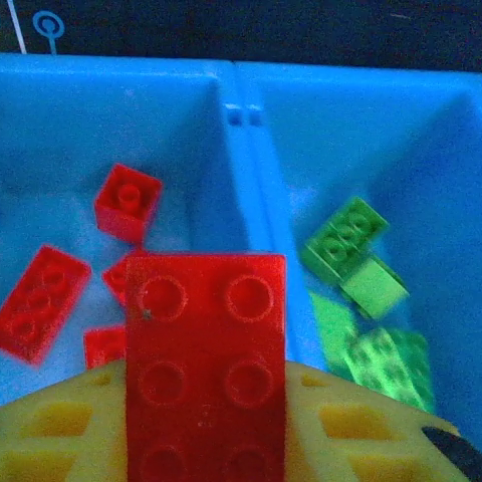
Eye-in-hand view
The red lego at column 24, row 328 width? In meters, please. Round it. 0.03 m
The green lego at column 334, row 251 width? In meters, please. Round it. 0.03 m
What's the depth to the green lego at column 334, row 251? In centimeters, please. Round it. 27 cm
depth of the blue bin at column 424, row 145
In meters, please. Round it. 0.25 m
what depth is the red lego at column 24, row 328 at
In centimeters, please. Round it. 22 cm
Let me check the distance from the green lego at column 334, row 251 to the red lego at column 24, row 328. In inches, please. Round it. 8 in
